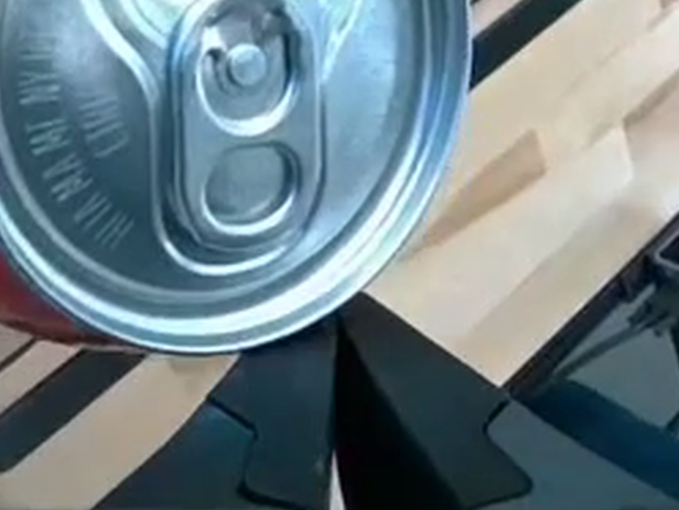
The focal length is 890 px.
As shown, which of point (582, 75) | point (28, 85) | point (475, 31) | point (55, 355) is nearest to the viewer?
point (28, 85)

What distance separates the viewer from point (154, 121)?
7.7 cm

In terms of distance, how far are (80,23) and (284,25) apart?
0.065ft

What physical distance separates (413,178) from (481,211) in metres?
0.41

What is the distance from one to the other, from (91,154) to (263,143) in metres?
0.02

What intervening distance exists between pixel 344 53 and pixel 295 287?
24 millimetres

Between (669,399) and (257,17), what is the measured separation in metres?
2.52

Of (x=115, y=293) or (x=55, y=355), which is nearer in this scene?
(x=115, y=293)

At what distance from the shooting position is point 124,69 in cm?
7.5

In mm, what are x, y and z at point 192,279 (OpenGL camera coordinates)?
(-14, -2, -84)

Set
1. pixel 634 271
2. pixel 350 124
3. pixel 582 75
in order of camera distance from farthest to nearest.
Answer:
pixel 634 271, pixel 582 75, pixel 350 124

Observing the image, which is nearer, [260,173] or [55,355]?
[260,173]

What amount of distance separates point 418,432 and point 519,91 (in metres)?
0.45

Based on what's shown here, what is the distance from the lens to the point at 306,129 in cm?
8.6

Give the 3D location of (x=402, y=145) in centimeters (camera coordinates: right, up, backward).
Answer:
(0.7, 1.2, -9.6)

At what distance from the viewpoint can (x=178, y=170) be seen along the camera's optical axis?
79 mm

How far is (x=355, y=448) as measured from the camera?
90 millimetres

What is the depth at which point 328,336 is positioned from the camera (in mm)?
92

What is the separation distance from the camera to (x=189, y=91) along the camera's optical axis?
0.255 feet

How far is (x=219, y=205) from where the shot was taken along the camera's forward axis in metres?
0.08

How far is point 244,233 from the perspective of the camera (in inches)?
3.35

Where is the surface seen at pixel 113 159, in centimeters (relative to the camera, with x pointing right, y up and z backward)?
(-2.0, 0.8, -7.6)
